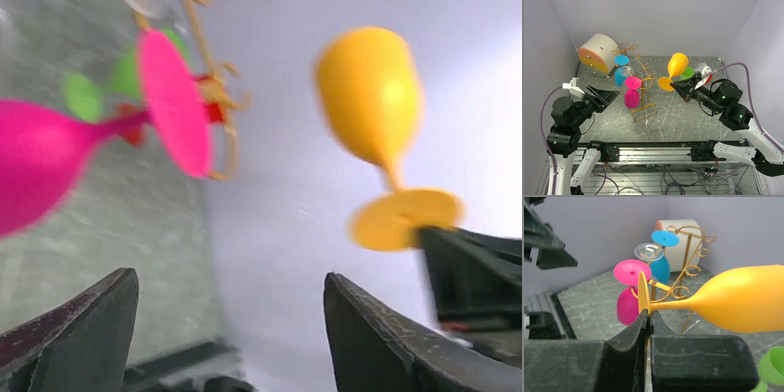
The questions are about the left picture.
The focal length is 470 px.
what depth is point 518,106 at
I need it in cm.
79.9cm.
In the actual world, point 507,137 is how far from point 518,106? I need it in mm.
55mm.
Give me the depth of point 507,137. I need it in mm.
800mm.
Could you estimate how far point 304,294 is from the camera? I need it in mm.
911mm.
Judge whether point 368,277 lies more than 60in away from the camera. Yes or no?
No.
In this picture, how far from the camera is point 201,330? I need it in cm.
85.4cm.
